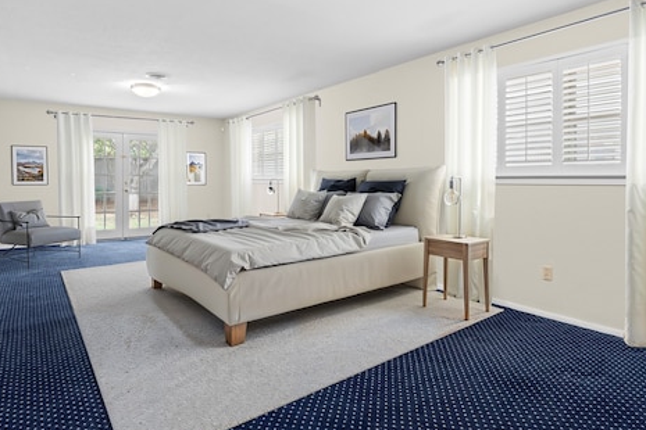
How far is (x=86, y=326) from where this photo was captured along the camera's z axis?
3.06m

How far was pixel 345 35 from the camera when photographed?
3617 millimetres

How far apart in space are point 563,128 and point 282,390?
9.40 ft

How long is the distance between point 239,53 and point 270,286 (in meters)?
2.50

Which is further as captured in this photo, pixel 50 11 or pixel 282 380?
pixel 50 11

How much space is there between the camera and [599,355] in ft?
8.82

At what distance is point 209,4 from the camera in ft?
9.69

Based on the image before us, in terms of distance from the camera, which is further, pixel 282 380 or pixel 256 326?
pixel 256 326

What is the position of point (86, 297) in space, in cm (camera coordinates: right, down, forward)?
(-218, 75, 379)

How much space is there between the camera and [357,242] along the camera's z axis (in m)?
3.52

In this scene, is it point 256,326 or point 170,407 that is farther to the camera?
point 256,326

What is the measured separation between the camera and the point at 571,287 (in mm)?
3265

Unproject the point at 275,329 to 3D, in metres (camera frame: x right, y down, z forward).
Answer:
(-0.35, 0.83, 3.07)

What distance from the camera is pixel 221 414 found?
1995 mm

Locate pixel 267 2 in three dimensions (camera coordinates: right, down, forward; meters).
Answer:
(-0.41, -1.55, 2.91)

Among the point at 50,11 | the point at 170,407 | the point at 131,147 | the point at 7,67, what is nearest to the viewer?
the point at 170,407

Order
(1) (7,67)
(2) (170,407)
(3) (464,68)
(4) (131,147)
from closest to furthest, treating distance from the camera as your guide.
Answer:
(2) (170,407) → (3) (464,68) → (1) (7,67) → (4) (131,147)

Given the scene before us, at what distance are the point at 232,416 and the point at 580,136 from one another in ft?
10.2

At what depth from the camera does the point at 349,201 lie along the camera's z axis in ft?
13.2

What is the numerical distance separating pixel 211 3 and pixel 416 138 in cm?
244

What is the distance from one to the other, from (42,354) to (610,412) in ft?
10.3

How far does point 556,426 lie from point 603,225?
1.76m

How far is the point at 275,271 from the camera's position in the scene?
2.95 meters
